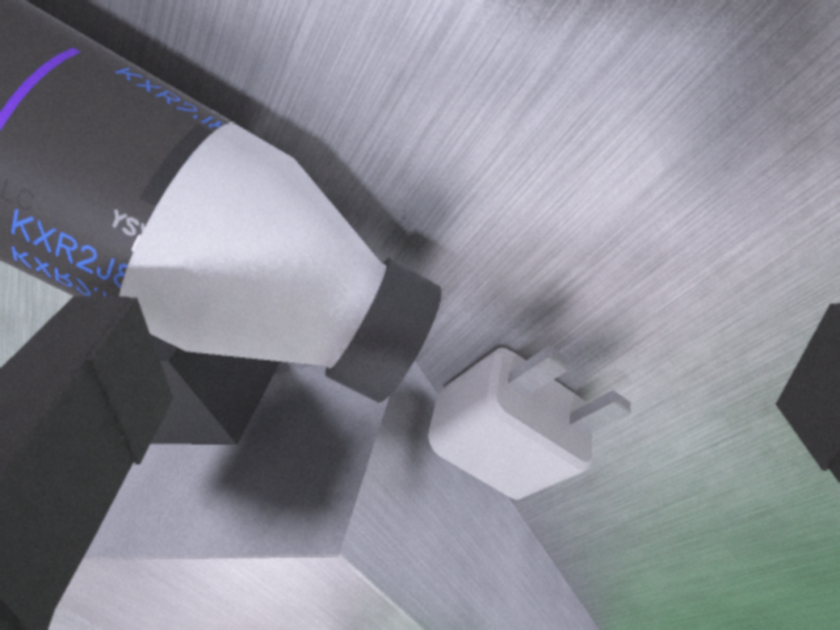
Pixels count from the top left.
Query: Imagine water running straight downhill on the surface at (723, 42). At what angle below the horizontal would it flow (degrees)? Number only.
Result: 0
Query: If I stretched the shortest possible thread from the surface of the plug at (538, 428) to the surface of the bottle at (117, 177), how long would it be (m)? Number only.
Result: 0.025
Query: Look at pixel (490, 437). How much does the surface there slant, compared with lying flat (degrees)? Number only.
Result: 0
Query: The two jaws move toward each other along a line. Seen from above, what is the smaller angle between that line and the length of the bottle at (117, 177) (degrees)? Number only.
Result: 28
